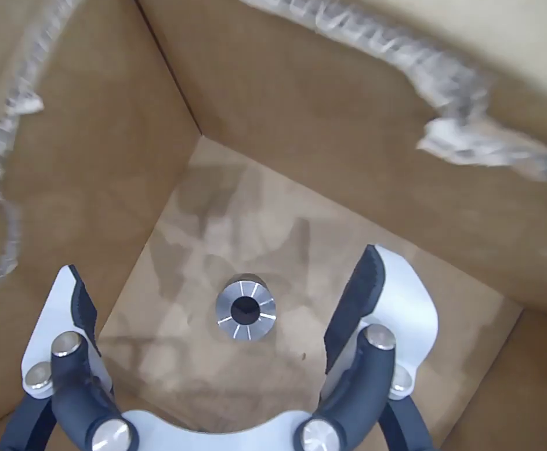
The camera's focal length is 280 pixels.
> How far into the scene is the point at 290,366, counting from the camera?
approximately 229 mm
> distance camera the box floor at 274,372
approximately 228 mm
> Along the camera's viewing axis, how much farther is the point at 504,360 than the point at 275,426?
approximately 163 mm
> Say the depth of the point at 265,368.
approximately 228 mm
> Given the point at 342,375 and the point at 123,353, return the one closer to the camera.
the point at 342,375
